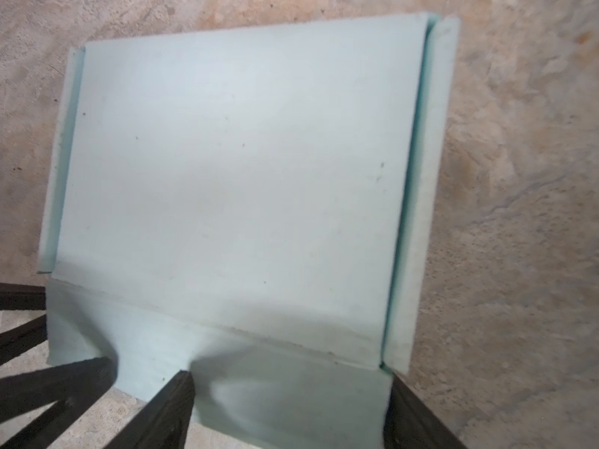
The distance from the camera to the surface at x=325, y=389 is eight centimetres.
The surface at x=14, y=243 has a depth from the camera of seventeen centimetres.
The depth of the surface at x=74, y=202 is eleven centimetres.
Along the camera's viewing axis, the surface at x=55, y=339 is eleven centimetres out.
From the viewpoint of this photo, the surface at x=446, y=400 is eleven centimetres away.
